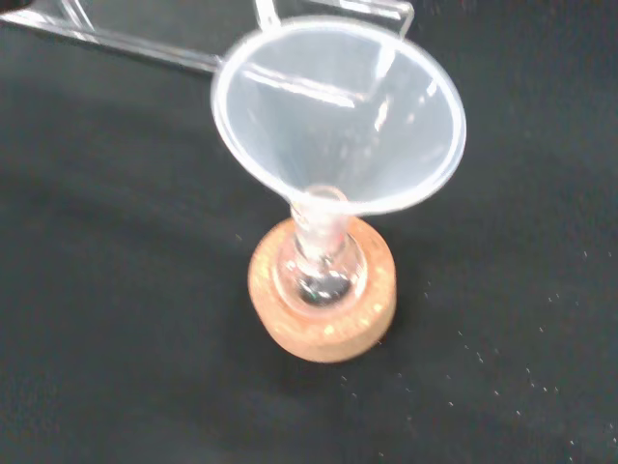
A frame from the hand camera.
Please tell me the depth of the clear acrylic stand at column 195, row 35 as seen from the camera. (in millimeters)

450 mm, roughly.

